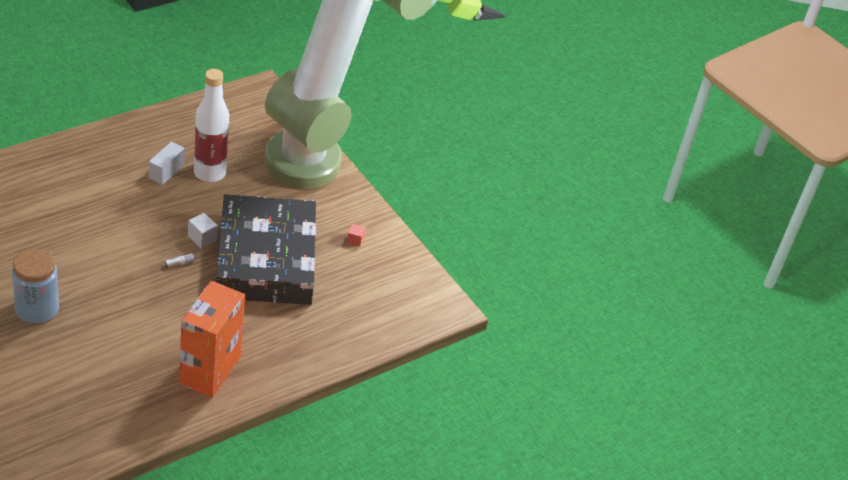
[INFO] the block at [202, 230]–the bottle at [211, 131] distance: 0.19 meters
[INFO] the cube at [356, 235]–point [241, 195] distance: 0.22 meters
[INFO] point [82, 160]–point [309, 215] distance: 0.45 meters
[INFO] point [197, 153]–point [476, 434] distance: 1.06 meters
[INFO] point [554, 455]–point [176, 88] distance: 1.54 meters
